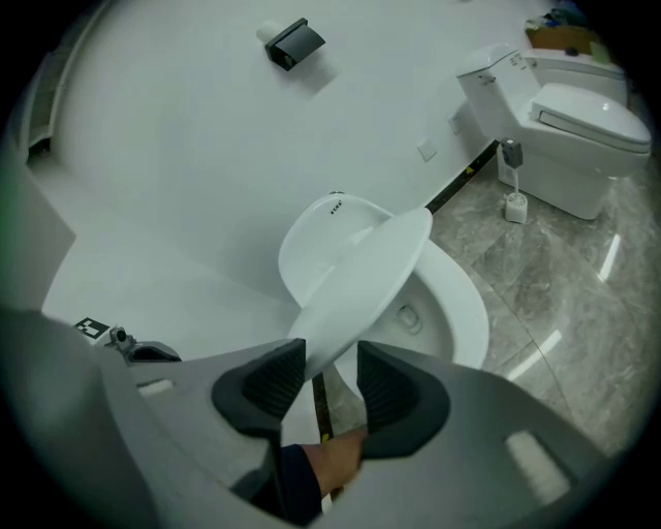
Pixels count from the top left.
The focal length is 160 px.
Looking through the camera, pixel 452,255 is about 26 inches away.
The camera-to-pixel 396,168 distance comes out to 26 inches.
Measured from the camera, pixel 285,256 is 20 inches away.
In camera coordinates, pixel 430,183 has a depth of 28 inches.
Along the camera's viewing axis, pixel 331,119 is 19 inches out.
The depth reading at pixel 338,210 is 18 inches.
